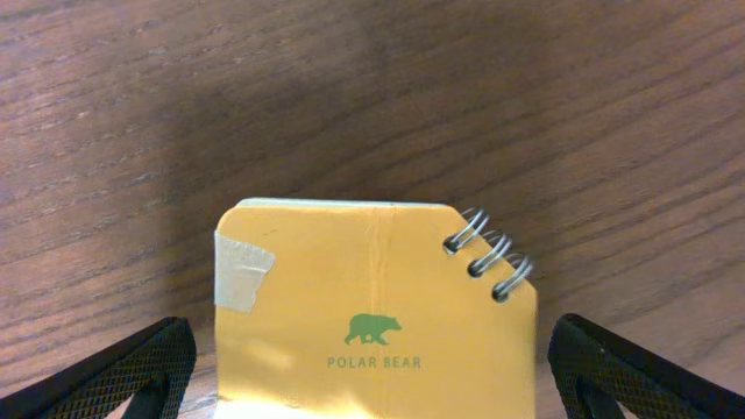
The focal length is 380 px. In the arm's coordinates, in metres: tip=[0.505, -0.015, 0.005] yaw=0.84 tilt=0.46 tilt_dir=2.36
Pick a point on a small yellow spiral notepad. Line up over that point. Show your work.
Small yellow spiral notepad: at (366, 332)
Going straight down, the gripper lands at: (368, 346)
Error right in the image: about -0.001 m
Error up in the image: about 0.004 m
Image right, in the arm's axes = (cos(yaw), sin(yaw)) = (cos(0.84), sin(0.84)) = (0.667, 0.745)
Image up, in the arm's axes = (-sin(yaw), cos(yaw)) = (-0.745, 0.667)
Move = error right * image right + error up * image up = -0.001 * (0.667, 0.745) + 0.004 * (-0.745, 0.667) = (-0.004, 0.002) m
Target = tip + move = (0.505, -0.015) + (-0.004, 0.002) = (0.501, -0.013) m
Length of the move = sqrt((-0.004)^2 + 0.002^2) = 0.004 m
Lined up before the move (within 0.02 m)? 0.004 < 0.02, so yes
